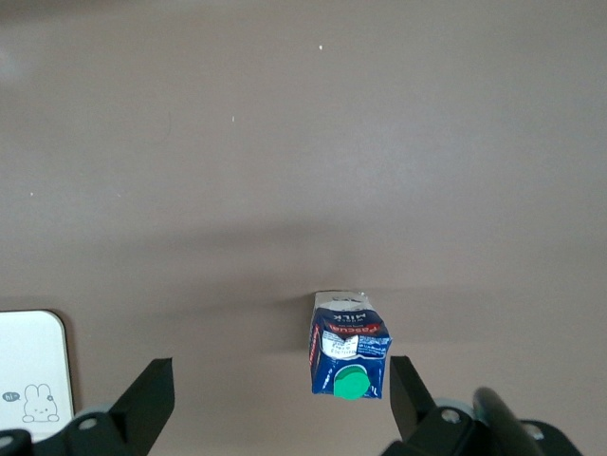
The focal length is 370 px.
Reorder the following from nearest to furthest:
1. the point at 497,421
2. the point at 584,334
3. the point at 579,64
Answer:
the point at 497,421, the point at 579,64, the point at 584,334

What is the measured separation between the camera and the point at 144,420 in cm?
12.3

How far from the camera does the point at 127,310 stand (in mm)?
557

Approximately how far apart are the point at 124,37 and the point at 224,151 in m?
0.213

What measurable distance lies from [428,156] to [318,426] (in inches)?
17.09

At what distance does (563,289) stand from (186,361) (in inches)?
22.26

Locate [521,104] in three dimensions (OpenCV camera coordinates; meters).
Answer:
(0.294, -0.170, 0.497)

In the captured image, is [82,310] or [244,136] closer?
[244,136]

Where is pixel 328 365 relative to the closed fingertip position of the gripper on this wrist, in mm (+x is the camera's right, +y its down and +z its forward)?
(32, 66, 176)

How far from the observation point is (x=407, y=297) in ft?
1.747

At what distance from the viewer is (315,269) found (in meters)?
0.536

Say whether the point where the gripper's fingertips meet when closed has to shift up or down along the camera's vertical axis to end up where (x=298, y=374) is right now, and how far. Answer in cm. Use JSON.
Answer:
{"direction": "down", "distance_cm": 16.0}

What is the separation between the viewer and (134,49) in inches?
20.34

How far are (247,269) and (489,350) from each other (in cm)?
37.5

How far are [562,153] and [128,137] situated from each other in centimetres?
61.3

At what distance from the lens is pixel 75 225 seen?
1.796 ft

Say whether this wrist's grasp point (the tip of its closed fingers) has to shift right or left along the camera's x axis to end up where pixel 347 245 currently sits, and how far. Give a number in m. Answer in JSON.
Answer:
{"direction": "right", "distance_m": 0.071}

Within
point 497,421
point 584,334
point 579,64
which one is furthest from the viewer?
point 584,334

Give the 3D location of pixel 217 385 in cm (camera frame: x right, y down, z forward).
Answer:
(-13.5, 23.9, 56.2)

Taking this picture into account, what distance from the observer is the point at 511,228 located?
0.514 metres

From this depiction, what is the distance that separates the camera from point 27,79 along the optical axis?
0.529 m

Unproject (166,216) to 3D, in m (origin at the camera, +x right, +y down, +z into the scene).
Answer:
(-0.205, -0.020, 0.539)

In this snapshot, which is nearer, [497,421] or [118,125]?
[497,421]

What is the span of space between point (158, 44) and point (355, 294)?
0.447 meters

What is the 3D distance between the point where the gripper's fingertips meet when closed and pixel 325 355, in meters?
0.187

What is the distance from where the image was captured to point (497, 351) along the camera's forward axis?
53.4 centimetres
